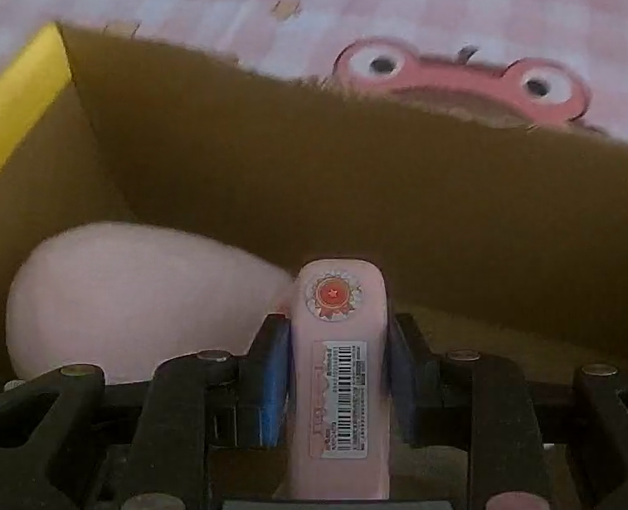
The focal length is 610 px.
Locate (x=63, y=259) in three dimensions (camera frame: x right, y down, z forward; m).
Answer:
(-0.077, 0.003, 0.182)

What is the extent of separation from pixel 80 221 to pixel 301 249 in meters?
0.090

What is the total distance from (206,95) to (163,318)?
0.235 ft

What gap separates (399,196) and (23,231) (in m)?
0.132

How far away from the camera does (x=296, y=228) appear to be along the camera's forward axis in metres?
0.236

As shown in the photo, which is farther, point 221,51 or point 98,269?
point 221,51

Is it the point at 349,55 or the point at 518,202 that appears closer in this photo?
the point at 518,202

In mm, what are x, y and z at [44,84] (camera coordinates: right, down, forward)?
(-93, -57, 194)

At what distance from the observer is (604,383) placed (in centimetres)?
8.5

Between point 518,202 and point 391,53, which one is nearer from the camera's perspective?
point 518,202

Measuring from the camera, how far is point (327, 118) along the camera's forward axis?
0.599 ft

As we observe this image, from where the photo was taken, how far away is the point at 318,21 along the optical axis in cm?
36.6

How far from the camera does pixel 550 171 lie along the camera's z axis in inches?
6.58

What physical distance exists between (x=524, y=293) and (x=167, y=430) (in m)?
0.171

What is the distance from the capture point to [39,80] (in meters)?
0.191

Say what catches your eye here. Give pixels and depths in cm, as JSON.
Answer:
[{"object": "open cardboard box", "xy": [439, 161], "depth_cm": 18.0}, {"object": "pink stamp-like toy", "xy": [343, 376], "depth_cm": 13.3}]

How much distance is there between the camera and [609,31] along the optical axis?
348mm

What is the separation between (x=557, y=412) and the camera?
88 mm
